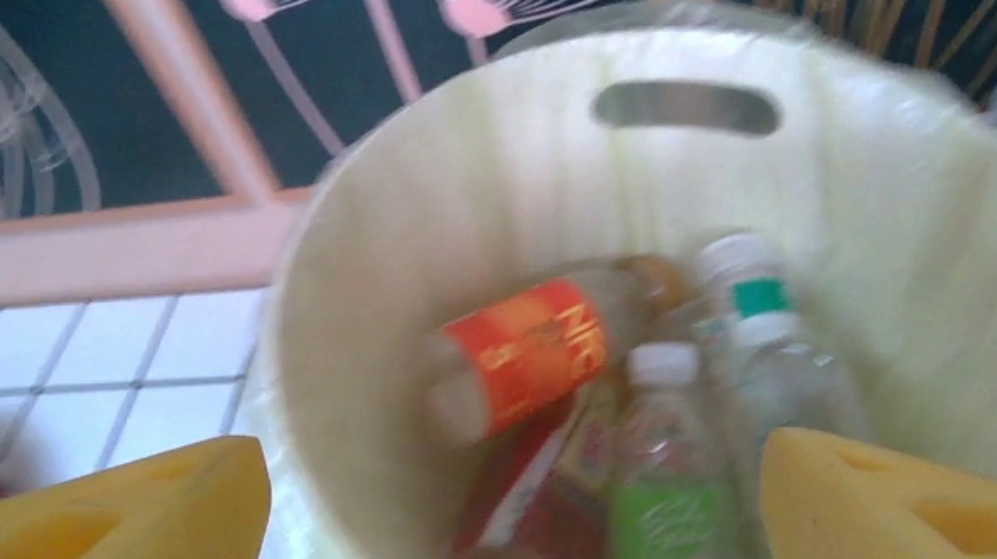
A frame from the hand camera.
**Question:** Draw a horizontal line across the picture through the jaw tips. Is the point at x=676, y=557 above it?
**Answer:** No.

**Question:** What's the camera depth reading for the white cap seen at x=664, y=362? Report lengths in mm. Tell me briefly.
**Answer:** It's 329 mm away.

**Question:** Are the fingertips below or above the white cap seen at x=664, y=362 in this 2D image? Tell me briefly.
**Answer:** The fingertips appear below the white cap seen at x=664, y=362 in the 2D image.

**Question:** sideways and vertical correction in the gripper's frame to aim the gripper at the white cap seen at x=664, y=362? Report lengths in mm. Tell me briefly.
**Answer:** Shift 80 mm right and 137 mm down.

